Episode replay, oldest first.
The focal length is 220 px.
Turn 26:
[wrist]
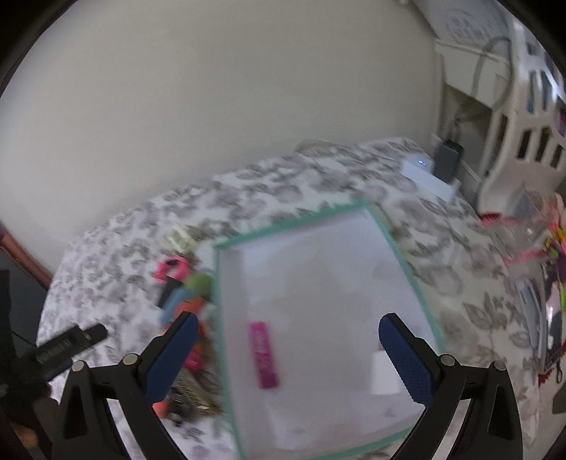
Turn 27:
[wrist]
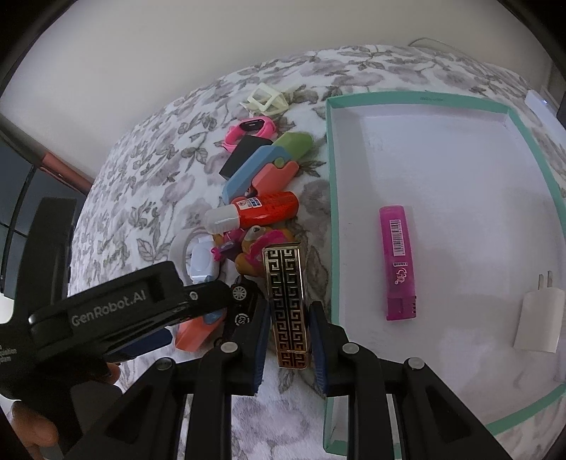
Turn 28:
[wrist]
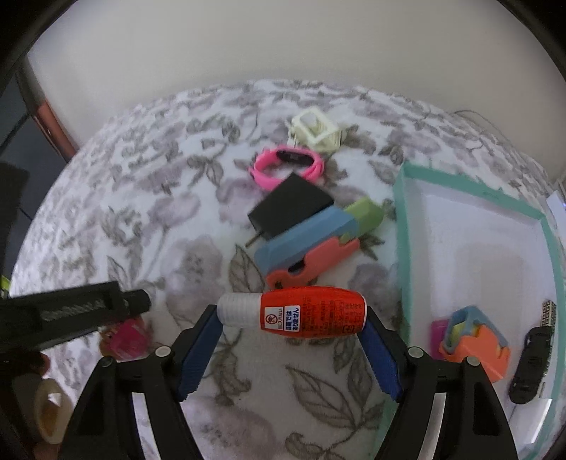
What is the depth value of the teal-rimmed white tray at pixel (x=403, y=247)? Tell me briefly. Approximately 13.6 cm.
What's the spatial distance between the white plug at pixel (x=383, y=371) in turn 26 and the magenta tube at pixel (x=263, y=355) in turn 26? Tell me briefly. approx 13.2 cm
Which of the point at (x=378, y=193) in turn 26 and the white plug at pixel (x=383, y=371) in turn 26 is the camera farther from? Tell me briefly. Farther: the point at (x=378, y=193) in turn 26
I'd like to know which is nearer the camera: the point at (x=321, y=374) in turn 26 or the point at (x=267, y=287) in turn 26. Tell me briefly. Looks like the point at (x=321, y=374) in turn 26.
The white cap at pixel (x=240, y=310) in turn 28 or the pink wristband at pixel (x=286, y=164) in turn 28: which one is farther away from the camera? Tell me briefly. Probably the pink wristband.
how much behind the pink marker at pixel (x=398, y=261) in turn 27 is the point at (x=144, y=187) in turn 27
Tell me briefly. Looks like 17.3 cm.
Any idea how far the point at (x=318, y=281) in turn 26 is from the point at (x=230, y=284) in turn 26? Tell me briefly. Straight line: 12.1 cm.
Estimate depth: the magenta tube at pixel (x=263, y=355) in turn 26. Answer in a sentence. It's roughly 21.8 cm from the lens.
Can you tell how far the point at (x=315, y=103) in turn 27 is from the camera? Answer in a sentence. It's about 22.4 cm away.
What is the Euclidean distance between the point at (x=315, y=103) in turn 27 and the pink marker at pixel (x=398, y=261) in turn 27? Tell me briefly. Around 21.4 cm, point to point.
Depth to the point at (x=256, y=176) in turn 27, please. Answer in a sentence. It's roughly 17.3 cm from the lens.
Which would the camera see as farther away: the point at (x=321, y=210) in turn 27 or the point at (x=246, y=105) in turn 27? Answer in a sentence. The point at (x=246, y=105) in turn 27 lies farther out.
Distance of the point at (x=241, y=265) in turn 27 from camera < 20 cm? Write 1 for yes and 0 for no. 1
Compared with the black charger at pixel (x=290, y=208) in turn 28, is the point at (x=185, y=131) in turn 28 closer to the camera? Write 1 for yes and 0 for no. 0
